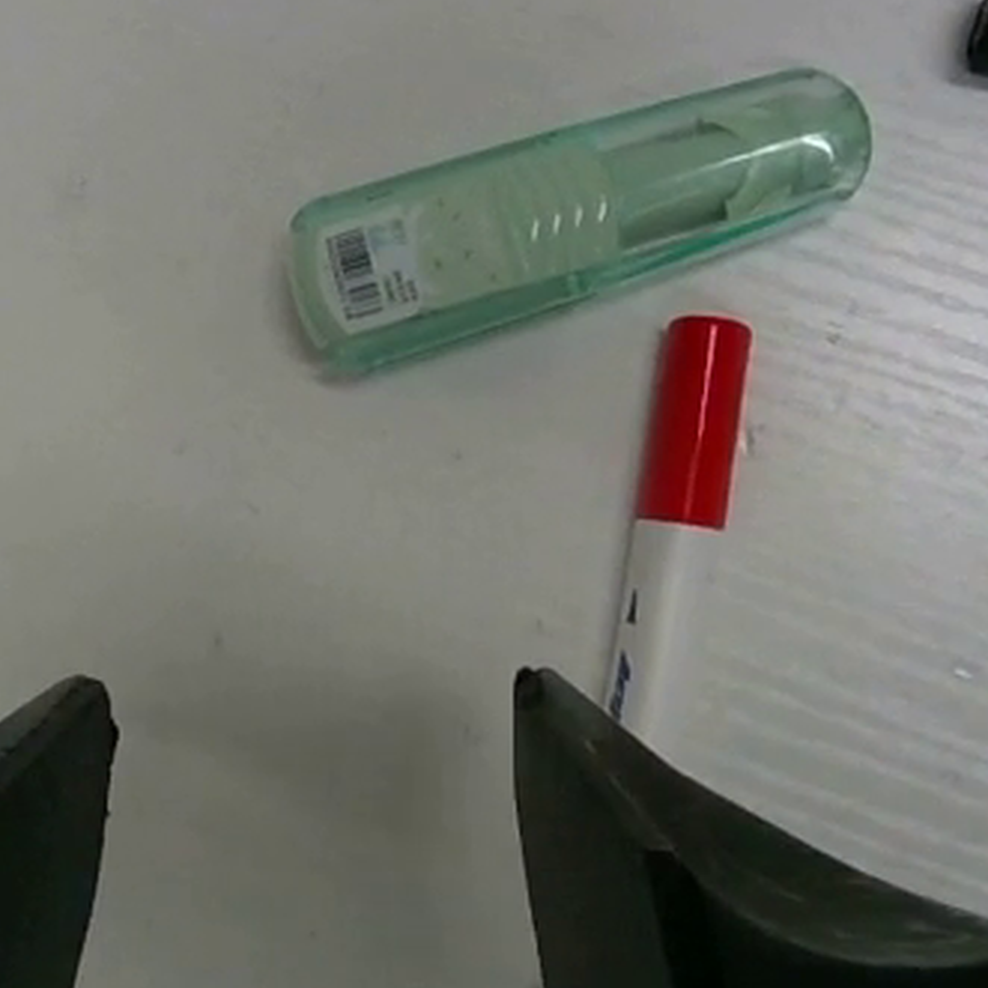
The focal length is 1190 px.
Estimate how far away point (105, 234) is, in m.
0.198
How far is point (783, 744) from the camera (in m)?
0.175
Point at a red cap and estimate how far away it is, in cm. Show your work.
Pixel: (708, 350)
Edges: (679, 524), (709, 317)
Span in pixels = √((709 - 679)² + (524 - 317)²) = 209 px
Actual span ≈ 3.0 cm
Depth = focal length · actual span / span in pixels = 1190 · 3.0 / 209 = 17.1 cm
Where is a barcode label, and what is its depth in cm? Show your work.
Pixel: (368, 255)
Edges: (361, 220), (385, 324)
Span in pixels = √((385 - 361)² + (324 - 220)²) = 107 px
Actual span ≈ 1.7 cm
Depth = focal length · actual span / span in pixels = 1190 · 1.7 / 107 = 18.9 cm
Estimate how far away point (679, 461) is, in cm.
17.3
